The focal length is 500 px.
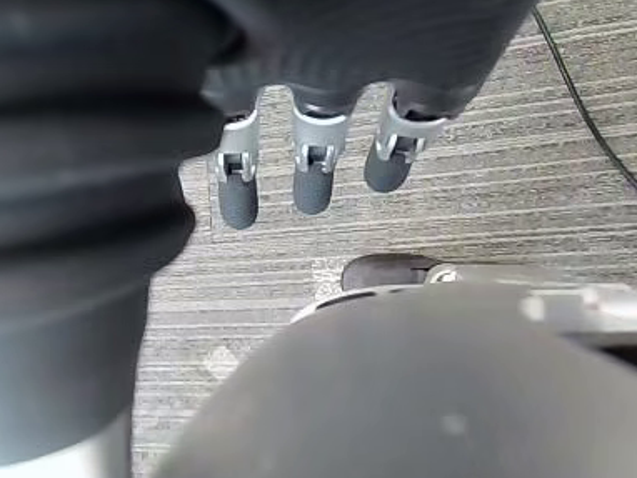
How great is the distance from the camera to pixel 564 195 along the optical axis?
23.89 inches

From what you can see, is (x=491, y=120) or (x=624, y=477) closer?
(x=624, y=477)

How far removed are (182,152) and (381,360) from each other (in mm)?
58

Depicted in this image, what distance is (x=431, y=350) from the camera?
9.8 cm

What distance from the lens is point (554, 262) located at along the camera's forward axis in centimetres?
60.9

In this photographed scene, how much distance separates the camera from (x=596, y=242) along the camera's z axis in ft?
1.984

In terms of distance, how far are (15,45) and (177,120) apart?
0.017 m

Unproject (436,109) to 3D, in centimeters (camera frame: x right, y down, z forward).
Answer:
(2.7, -3.1, 12.5)

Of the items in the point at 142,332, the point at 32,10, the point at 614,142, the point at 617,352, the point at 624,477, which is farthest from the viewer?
the point at 614,142

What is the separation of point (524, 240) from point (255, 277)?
0.313 meters

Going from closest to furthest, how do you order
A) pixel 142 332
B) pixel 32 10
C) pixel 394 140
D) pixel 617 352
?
pixel 32 10, pixel 142 332, pixel 617 352, pixel 394 140

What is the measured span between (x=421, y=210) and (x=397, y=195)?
0.032 m

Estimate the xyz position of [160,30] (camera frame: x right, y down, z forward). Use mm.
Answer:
(-14, -18, 43)

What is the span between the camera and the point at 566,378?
0.100 metres

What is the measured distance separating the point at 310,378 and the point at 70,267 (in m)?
0.055

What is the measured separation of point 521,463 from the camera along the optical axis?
0.080 metres

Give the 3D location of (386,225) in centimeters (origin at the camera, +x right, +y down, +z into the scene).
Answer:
(7.8, -1.6, 62.6)

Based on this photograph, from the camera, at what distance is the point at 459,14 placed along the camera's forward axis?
7.2 cm

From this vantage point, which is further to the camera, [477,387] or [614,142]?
[614,142]

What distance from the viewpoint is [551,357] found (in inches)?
4.11

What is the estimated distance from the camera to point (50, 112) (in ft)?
0.125

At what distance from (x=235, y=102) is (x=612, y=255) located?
0.610 metres
